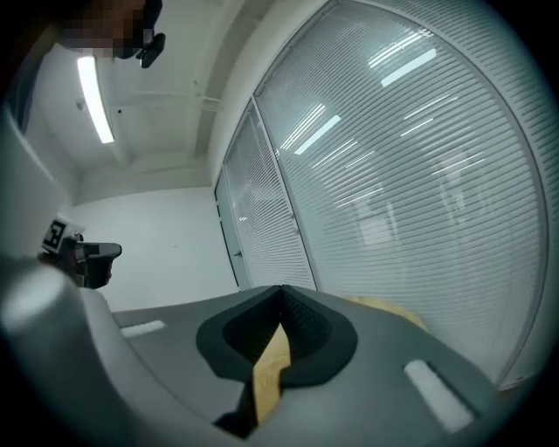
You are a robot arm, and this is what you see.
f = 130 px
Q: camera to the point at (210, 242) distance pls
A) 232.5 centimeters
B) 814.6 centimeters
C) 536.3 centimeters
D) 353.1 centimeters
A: A
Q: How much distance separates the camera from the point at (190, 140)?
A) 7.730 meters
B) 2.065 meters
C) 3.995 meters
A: B
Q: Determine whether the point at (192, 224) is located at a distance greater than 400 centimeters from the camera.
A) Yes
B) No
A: B
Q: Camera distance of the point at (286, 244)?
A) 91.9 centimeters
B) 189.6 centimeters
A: A
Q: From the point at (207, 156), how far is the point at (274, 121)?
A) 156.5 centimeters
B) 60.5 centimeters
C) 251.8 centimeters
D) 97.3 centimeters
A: C
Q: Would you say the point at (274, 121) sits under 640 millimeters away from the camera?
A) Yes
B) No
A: B
